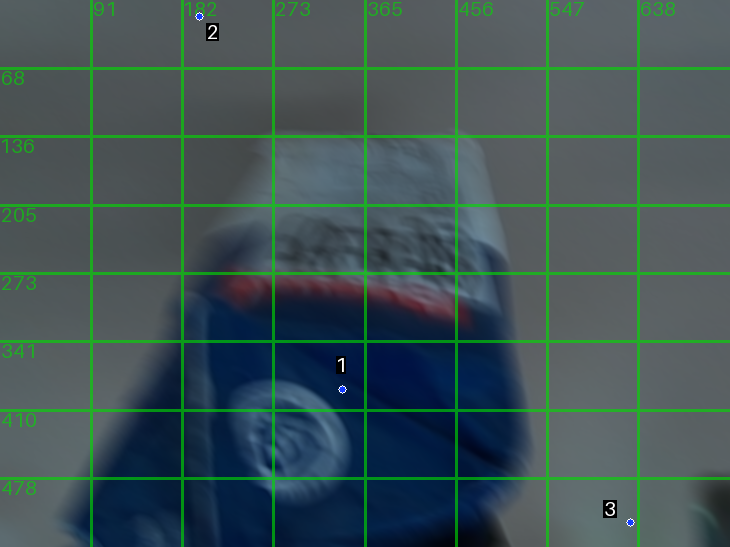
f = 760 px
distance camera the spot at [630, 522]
0.615 m

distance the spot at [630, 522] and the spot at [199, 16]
0.502 m

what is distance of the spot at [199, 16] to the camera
0.450 m

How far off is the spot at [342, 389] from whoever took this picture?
0.125 m

